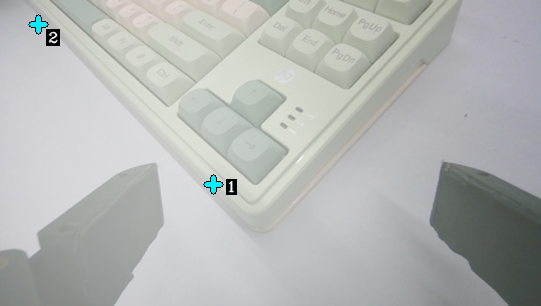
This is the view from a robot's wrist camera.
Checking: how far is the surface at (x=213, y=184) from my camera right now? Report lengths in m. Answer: approx. 0.114 m
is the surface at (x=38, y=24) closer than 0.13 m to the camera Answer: no
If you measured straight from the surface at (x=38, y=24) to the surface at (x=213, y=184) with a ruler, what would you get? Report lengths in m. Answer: approx. 0.258 m
